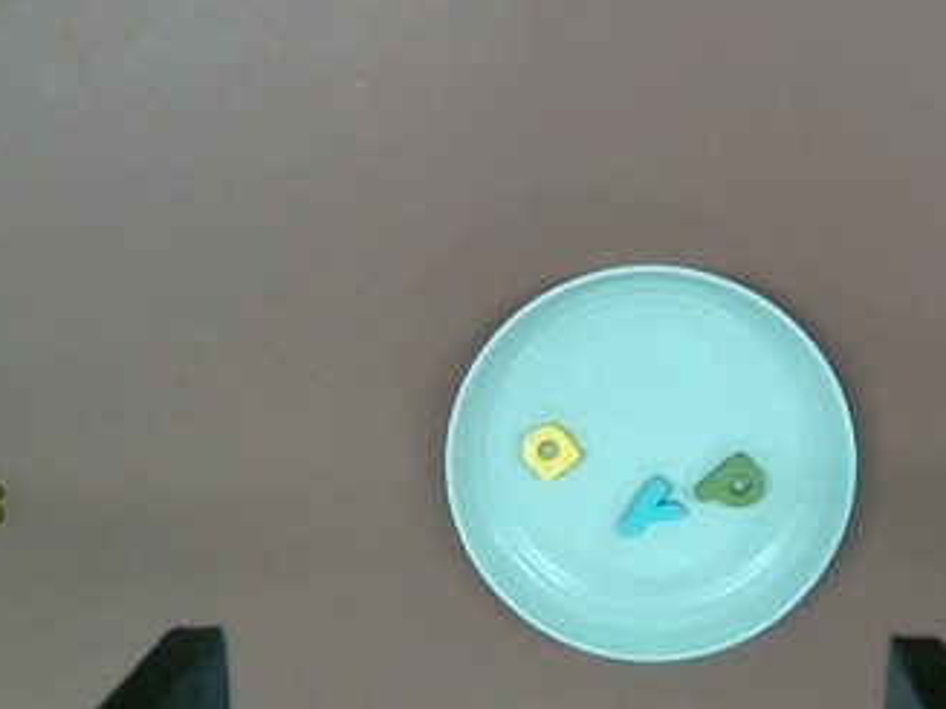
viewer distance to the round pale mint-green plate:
21.7 in
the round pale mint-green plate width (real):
7.7 in
